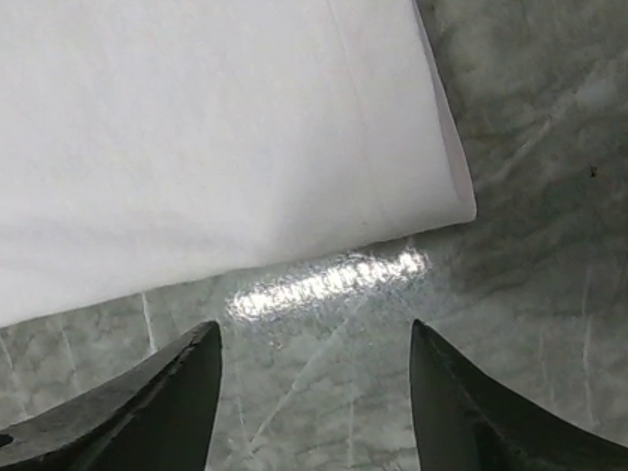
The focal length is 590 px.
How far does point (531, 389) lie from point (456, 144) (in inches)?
2.91

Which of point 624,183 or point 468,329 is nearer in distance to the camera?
point 624,183

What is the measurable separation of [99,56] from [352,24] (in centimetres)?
7.8

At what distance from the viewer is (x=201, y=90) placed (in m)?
0.17

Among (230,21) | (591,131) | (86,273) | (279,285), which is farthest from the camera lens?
(86,273)

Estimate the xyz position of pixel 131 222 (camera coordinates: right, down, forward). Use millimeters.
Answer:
(-60, -4, 195)

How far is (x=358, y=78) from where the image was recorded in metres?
0.15

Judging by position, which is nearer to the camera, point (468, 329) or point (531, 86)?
point (531, 86)

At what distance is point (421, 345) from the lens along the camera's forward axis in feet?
0.41

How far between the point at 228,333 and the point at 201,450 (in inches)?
2.84

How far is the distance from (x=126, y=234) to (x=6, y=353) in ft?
0.30

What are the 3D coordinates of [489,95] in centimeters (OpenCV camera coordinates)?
(4.2, -3.4, 14.2)

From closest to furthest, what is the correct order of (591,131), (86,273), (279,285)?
(591,131)
(279,285)
(86,273)

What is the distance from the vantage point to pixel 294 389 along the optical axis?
196mm

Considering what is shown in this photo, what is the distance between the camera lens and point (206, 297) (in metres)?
0.20

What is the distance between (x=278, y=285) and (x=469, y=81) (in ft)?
0.27

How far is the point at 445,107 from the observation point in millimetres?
146

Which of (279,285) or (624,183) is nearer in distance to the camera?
(624,183)

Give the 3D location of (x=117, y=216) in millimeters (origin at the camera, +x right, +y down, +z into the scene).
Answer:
(-64, -6, 196)

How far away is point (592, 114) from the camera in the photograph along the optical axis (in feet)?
0.44

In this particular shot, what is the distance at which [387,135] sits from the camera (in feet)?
0.51

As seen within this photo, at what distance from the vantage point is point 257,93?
16.3cm

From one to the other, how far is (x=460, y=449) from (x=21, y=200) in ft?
0.59
